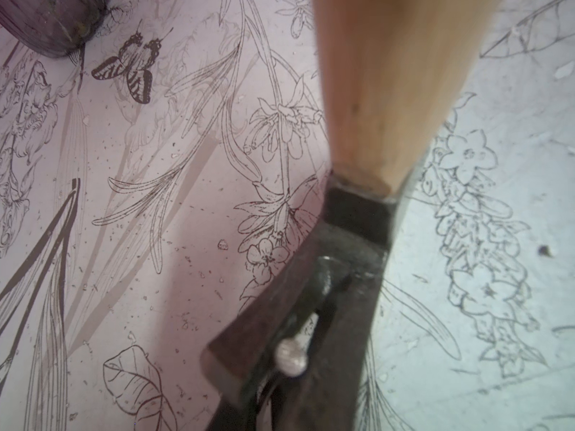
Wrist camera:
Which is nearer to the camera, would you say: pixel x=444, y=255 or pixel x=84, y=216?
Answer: That's pixel x=444, y=255.
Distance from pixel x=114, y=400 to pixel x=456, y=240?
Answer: I get 18.2 cm.
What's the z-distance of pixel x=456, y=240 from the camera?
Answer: About 10.4 cm.
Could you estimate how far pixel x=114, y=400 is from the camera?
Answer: Maybe 12.4 cm.
